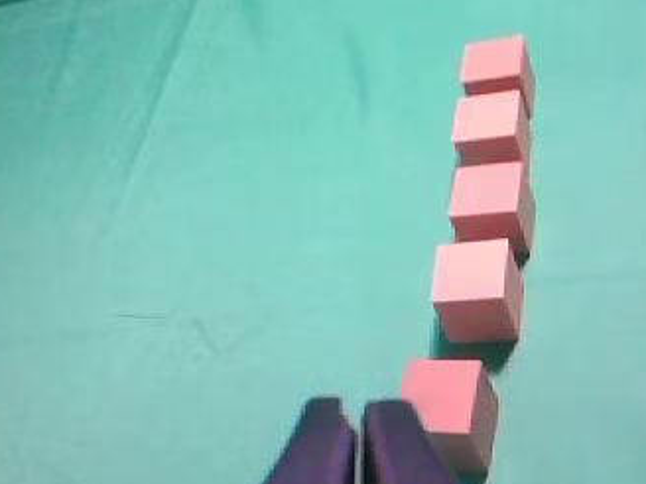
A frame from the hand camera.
If I'm looking through this camera, how far away is the small matte pinkish-red cubes @ <483, 290> in inches?
Maybe 15.1 inches.
If I'm looking through this camera, how far away is the spot at pixel <323, 24> in inches?
Maybe 23.9 inches.
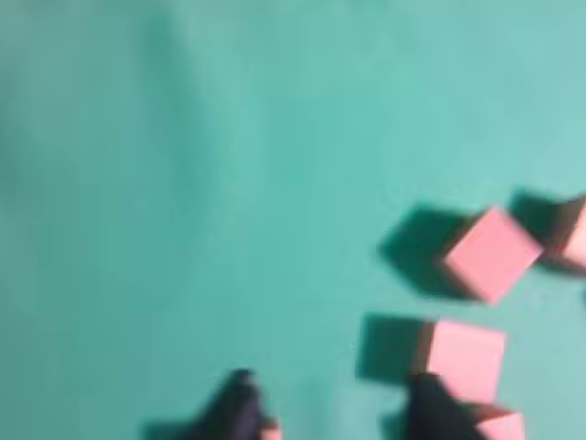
If I'm looking through this camera, how far away is the crowded cubes @ <465, 360> in inches?
Maybe 10.5 inches.
If I'm looking through this camera, how far away is the spot at pixel <43, 375> in inches?
Maybe 11.3 inches.
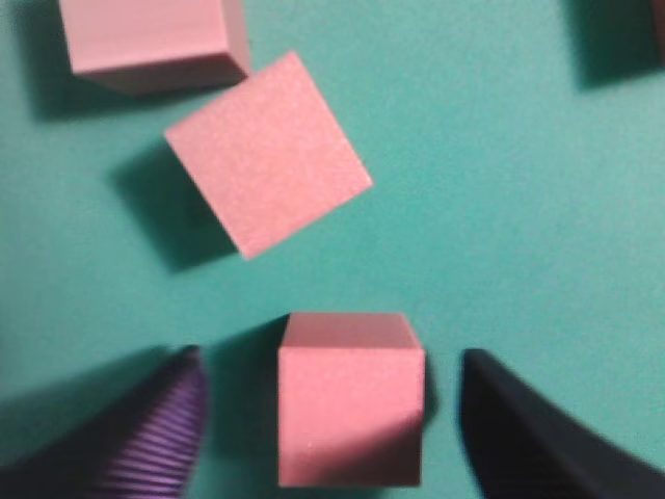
If I'm looking through this camera, how far away is the turned cube @ <268, 155> in inches?
Maybe 3.9 inches.
If I'm looking through this camera, how far away is the spot at pixel <286, 448> in inches?
Maybe 4.2 inches.
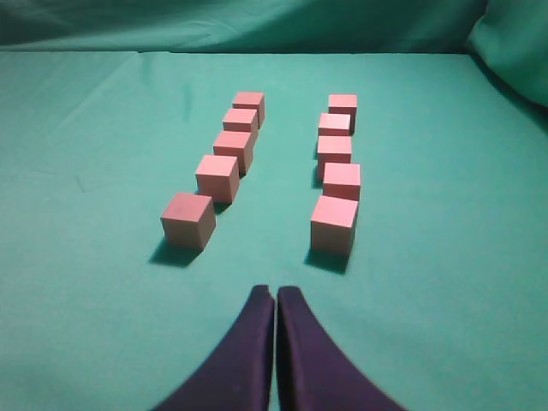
If I'm looking through this camera, how far away is the green tabletop @ <103, 291> in inches?
Maybe 11.4 inches.
If I'm looking through this camera, how far away is the spot at pixel <503, 99> in inches?
Maybe 19.8 inches.
